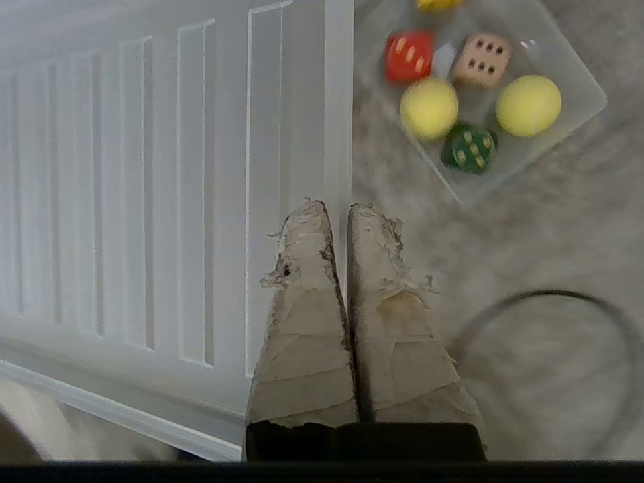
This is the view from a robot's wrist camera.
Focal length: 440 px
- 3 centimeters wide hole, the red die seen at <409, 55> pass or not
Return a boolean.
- false
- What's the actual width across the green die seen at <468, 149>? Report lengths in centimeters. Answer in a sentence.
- A grasp on the green die seen at <468, 149> requires a jaw opening of about 6 centimeters.
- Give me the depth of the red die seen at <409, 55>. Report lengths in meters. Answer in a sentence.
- The range from the camera to the red die seen at <409, 55> is 0.49 meters.
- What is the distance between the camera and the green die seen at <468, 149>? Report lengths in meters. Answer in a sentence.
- The green die seen at <468, 149> is at a depth of 0.50 meters.
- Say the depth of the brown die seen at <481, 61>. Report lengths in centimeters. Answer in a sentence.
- The distance from the camera to the brown die seen at <481, 61> is 48 centimeters.
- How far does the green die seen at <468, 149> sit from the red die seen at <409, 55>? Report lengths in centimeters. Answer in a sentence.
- Measured in 3D, the distance from the red die seen at <409, 55> to the green die seen at <468, 149> is 13 centimeters.
